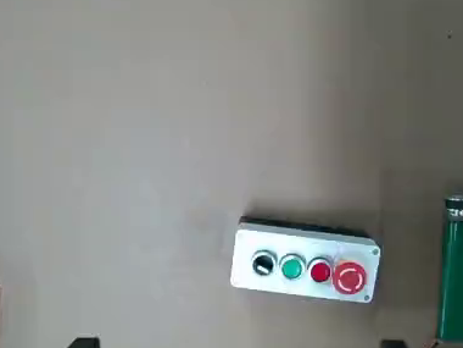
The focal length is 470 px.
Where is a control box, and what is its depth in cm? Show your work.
Pixel: (289, 259)
Edge pixels: (234, 252), (377, 269)
Apparent size = sqrt((377 - 234)**2 + (269 - 252)**2) = 144 px
Physical size ~ 16.9 cm
Depth = focal length * physical size / apparent size = 470 * 16.9 / 144 = 55.2 cm
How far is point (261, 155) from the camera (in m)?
0.597
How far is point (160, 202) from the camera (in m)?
0.606
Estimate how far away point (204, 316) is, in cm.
63.5
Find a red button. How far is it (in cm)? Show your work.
Pixel: (349, 279)
Edge pixels: (334, 277), (366, 277)
Apparent size = 366 - 334 = 32 px
Physical size ~ 3.6 cm
Depth = focal length * physical size / apparent size = 470 * 3.6 / 32 = 52.9 cm
